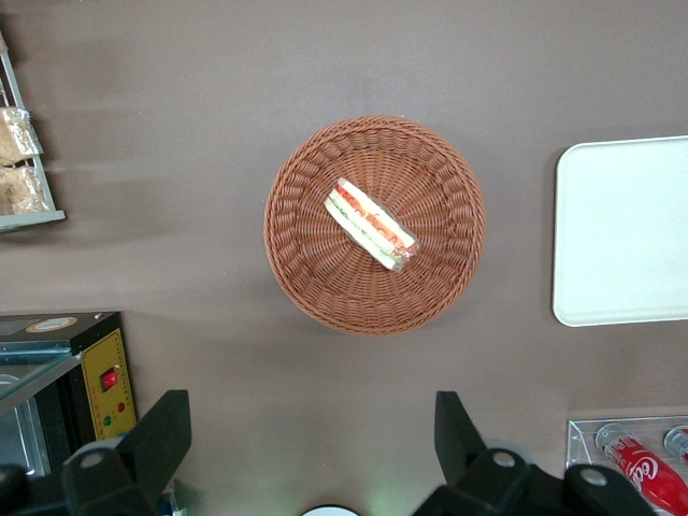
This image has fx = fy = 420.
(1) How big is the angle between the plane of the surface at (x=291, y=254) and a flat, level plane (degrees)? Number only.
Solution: 57
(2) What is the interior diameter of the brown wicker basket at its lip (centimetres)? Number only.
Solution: 27.2
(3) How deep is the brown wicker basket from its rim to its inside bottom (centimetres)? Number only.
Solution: 4.6
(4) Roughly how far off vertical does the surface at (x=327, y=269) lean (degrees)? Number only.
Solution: 86
